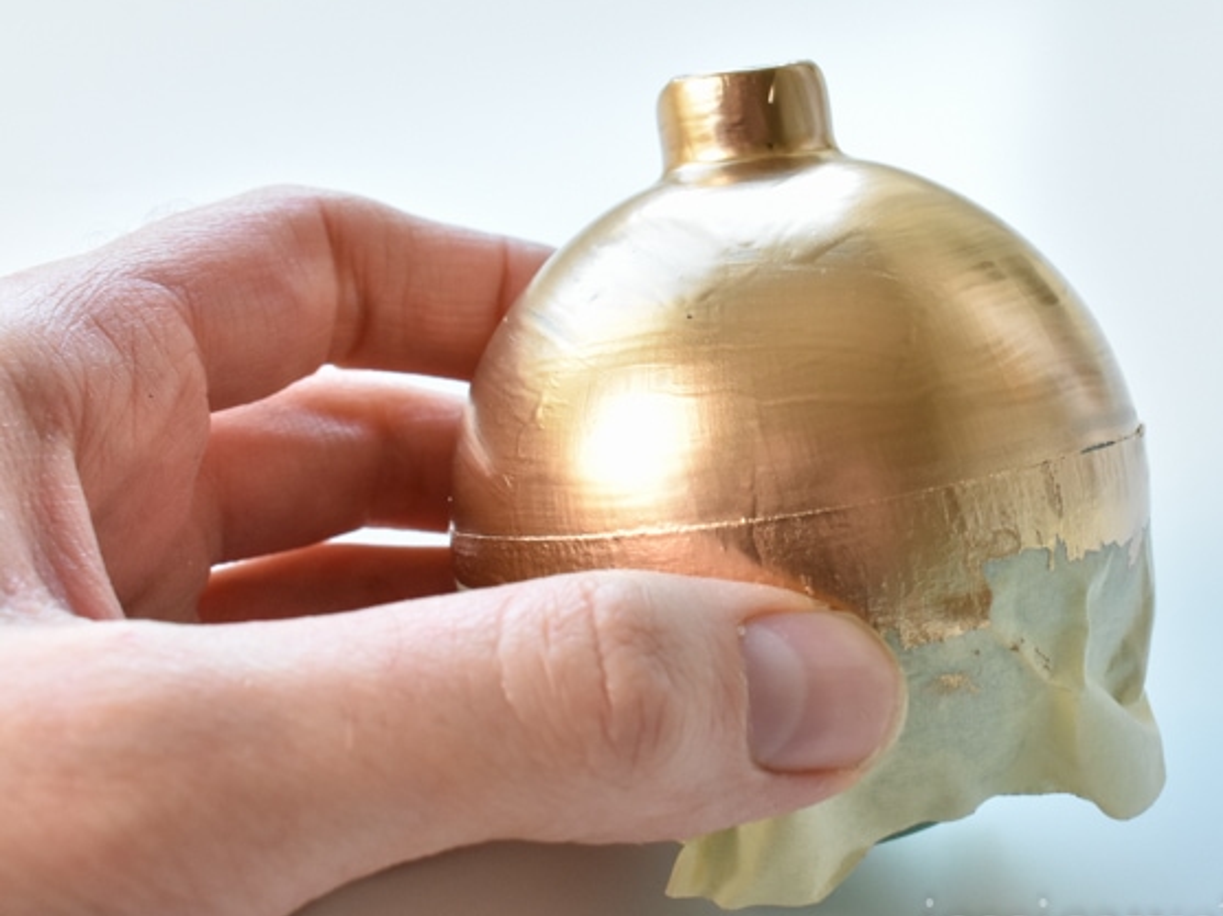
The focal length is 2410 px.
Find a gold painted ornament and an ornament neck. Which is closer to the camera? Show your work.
Gold painted ornament: pixel (835, 458), depth ≈ 22.4 cm
Ornament neck: pixel (743, 119), depth ≈ 25.5 cm
Compare the depths: 22.4 < 25.5
Closer: gold painted ornament
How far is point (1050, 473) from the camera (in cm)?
23.3
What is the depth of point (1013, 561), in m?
0.23
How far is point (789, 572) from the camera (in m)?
0.22
